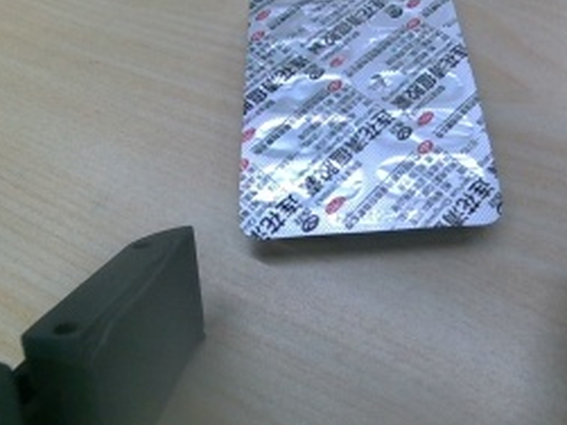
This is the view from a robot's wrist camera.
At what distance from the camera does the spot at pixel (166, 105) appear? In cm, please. 14cm.
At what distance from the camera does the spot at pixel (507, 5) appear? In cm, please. 14cm.
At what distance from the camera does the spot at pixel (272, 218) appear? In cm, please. 11cm.
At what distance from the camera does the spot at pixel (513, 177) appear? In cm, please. 11cm.
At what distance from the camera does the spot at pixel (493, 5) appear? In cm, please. 14cm.
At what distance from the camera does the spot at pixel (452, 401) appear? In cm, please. 9cm.
